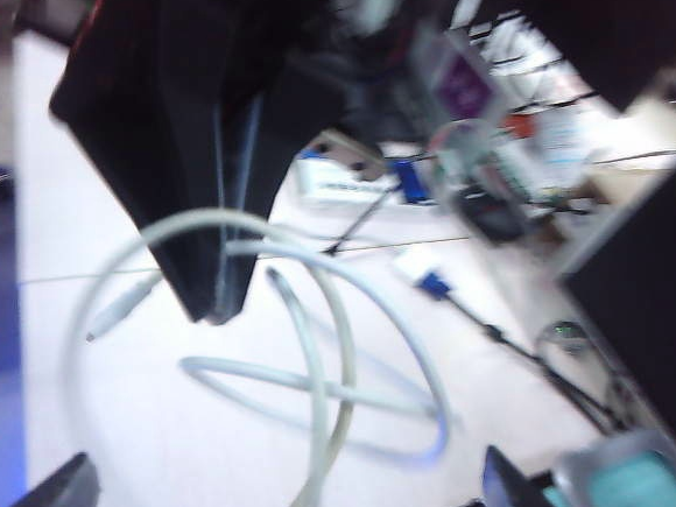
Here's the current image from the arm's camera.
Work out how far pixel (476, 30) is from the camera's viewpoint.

0.856 m

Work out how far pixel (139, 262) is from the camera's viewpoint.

0.573 m

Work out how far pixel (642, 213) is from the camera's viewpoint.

0.388 m

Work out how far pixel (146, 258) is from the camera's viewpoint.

0.579 m

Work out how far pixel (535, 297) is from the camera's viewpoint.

0.718 m

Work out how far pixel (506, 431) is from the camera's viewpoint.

0.567 m

